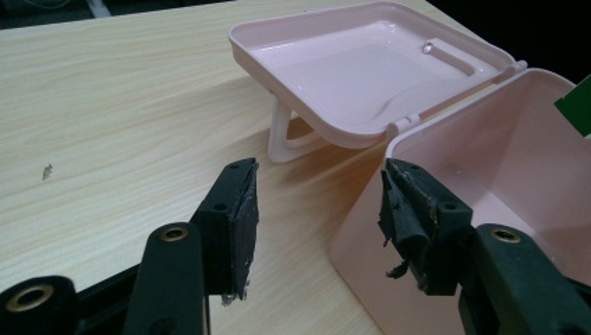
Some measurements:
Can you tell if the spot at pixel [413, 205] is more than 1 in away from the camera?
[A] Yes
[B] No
A
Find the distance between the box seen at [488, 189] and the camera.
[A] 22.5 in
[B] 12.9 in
B
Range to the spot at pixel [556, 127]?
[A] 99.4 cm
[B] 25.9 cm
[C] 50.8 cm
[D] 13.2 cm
B
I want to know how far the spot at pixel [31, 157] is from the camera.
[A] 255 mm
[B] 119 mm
A
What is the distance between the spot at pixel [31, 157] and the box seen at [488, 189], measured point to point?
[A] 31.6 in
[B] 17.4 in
B
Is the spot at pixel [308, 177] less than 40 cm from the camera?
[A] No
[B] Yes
B
